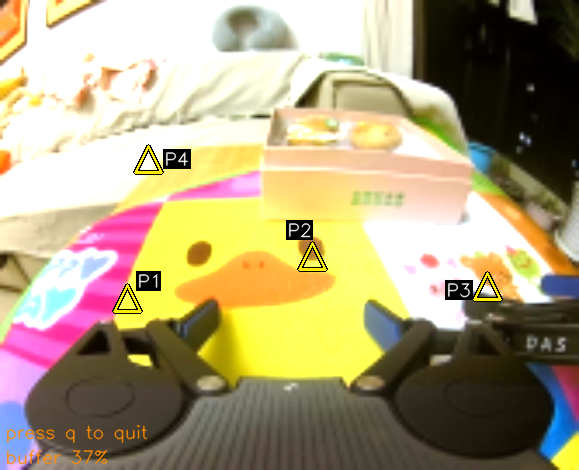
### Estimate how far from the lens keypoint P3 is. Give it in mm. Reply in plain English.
Keypoint P3 lies at roughly 165 mm from the camera.

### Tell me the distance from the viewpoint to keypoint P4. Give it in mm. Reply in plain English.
Seen from the camera, keypoint P4 lies at a depth of 562 mm.

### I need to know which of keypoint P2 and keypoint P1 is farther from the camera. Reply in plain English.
Of keypoint P2 and keypoint P1, the one sitting further away is keypoint P2.

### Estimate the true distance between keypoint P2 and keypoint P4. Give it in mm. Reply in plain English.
distance from keypoint P2 to keypoint P4 is roughly 550 mm

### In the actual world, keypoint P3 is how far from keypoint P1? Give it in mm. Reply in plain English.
The 3D distance between keypoint P3 and keypoint P1 comes to 260 mm.

